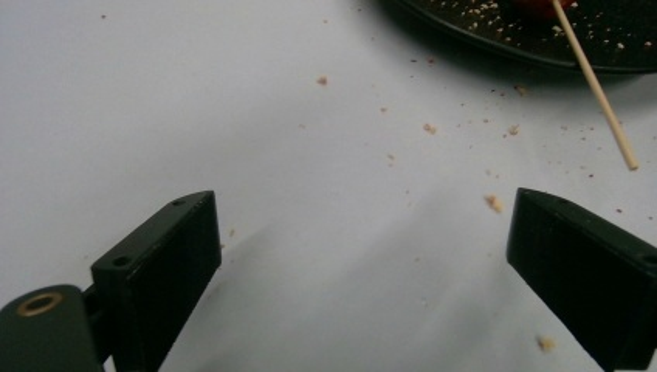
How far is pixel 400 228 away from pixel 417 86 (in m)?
0.077

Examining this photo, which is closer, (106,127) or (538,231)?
(538,231)

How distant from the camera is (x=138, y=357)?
61 millimetres

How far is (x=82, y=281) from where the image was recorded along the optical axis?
0.347ft

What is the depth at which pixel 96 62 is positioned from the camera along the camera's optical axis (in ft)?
0.515

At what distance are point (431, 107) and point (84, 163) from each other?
5.77 inches

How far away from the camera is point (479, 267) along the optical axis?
0.117 metres

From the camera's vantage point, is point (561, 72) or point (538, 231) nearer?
point (538, 231)

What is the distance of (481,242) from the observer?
0.122 meters

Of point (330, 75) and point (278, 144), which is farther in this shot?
point (330, 75)

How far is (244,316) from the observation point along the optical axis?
10.4cm

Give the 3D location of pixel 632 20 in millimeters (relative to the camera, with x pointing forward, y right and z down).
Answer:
(182, 165, -90)

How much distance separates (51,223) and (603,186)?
0.694 feet

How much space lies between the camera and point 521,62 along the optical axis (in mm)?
176

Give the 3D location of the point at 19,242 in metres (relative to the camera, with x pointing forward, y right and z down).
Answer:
(0.111, -0.103, 0.019)

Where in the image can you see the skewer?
(597, 89)

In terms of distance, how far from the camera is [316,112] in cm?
14.9

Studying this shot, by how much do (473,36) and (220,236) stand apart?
13.4 centimetres
